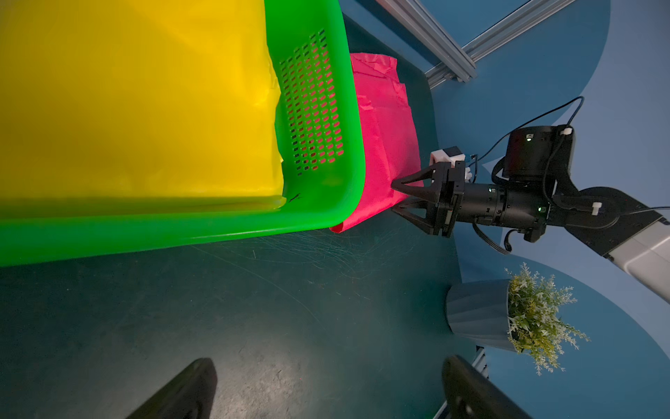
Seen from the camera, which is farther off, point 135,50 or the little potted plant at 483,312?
The little potted plant at 483,312

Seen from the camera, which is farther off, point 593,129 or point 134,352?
Point 593,129

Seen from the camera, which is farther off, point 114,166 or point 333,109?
Point 333,109

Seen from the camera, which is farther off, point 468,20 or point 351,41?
Point 468,20

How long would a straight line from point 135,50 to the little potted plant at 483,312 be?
0.575m

